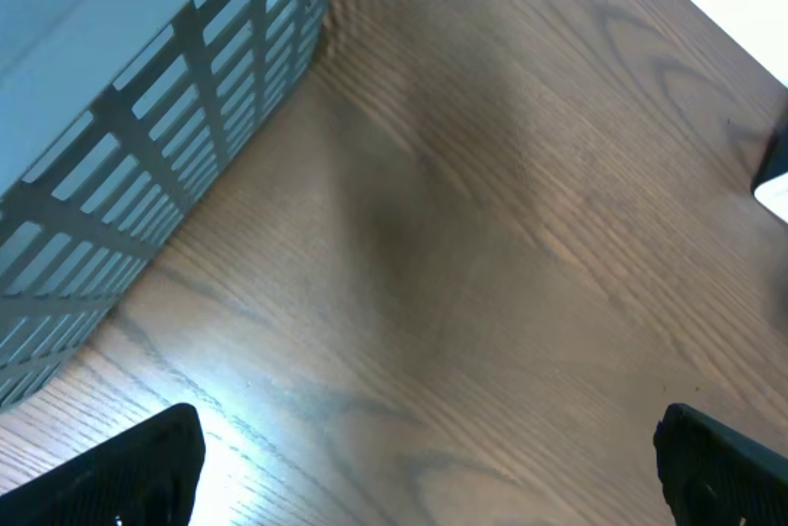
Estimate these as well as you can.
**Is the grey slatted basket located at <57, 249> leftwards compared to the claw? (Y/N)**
Y

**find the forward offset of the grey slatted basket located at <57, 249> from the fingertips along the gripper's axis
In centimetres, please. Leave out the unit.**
9.6

